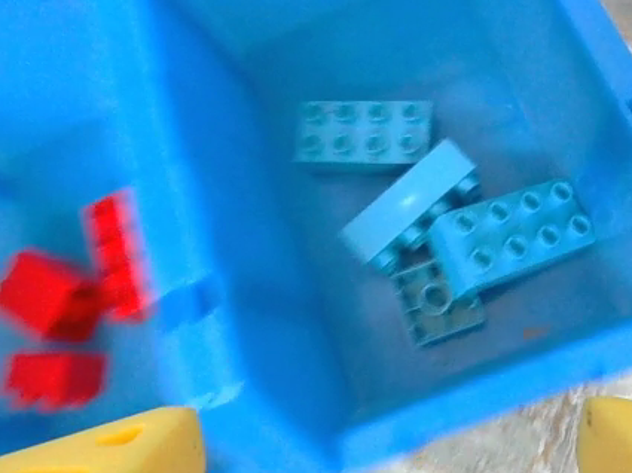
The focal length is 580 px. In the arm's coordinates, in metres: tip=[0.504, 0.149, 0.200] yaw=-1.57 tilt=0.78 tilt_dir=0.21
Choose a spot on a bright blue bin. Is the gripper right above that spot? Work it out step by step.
Bright blue bin: at (143, 15)
Where the gripper would land: (457, 412)
Error right in the image ~ -0.101 m
Error up in the image ~ 0.140 m
Image right, in the arm's axes = (cos(yaw), sin(yaw)) = (cos(-1.57), sin(-1.57)) = (0.001, -1.000)
Image up, in the arm's axes = (-sin(yaw), cos(yaw)) = (1.000, 0.001)
Move = error right * image right + error up * image up = -0.101 * (0.001, -1.000) + 0.140 * (1.000, 0.001) = (0.140, 0.101) m
Target = tip + move = (0.504, 0.149) + (0.140, 0.101) = (0.644, 0.250) m
Length of the move = sqrt(0.140**2 + 0.101**2) = 0.173 m
Lined up (within 0.02 m)? 0.173 >= 0.02, so no
